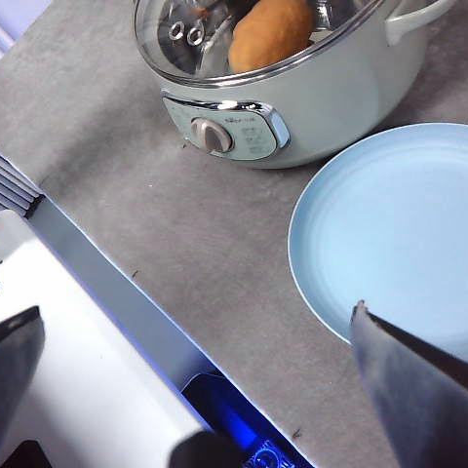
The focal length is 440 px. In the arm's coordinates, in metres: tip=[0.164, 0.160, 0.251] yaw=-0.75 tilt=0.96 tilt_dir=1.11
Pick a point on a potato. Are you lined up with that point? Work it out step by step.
Potato: at (268, 33)
Going straight down, the gripper lands at: (317, 424)
Error right in the image ≈ 0.013 m, ignoring height (the point only appears left of the landing spot because of the viewpoint)
Error up in the image ≈ 0.295 m
Image right, in the arm's axes = (cos(yaw), sin(yaw)) = (cos(-0.75), sin(-0.75)) = (0.732, -0.682)
Image up, in the arm's axes = (-sin(yaw), cos(yaw)) = (0.682, 0.732)
Move = error right · image right + error up · image up = 0.013 · (0.732, -0.682) + 0.295 · (0.682, 0.732) = (0.211, 0.207) m
New position = tip + move = (0.164, 0.160) + (0.211, 0.207) = (0.375, 0.367) m
Distance to move = √(0.211² + 0.207²) = 0.296 m
Lined up (within 0.02 m)? 0.296 ≥ 0.02, so no
